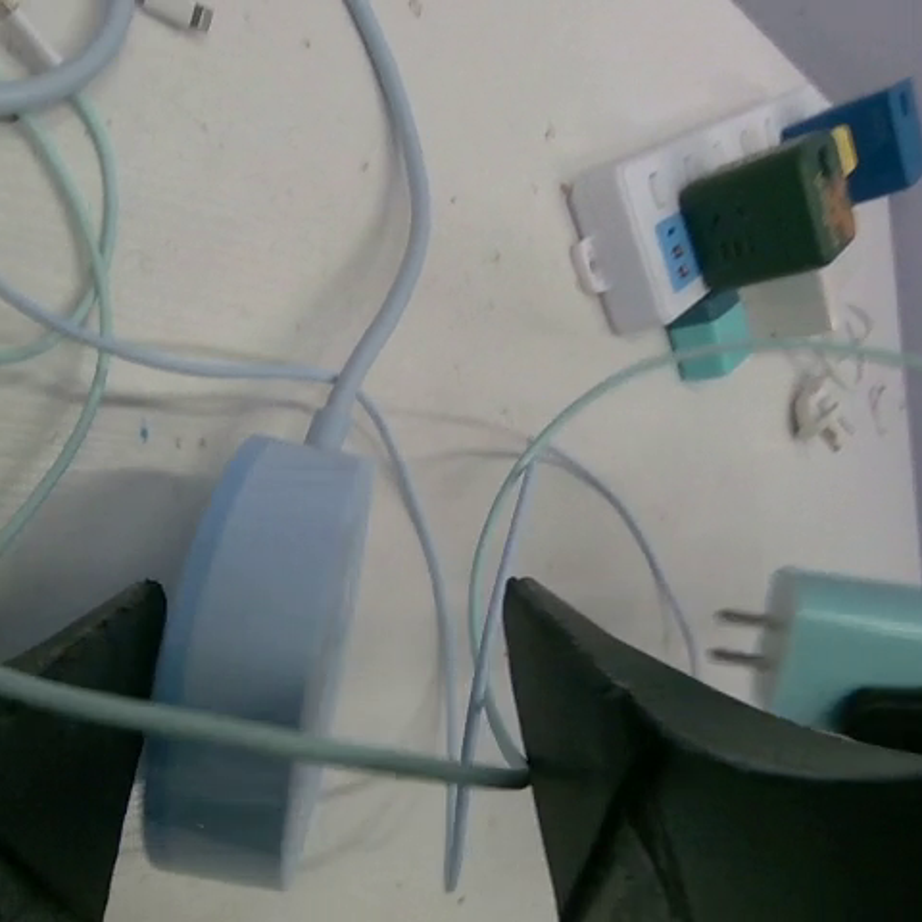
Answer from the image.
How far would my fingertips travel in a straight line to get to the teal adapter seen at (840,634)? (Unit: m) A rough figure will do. 0.14 m
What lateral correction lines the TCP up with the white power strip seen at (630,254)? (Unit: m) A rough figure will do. 0.13 m right
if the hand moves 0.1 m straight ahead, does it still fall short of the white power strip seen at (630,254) Yes
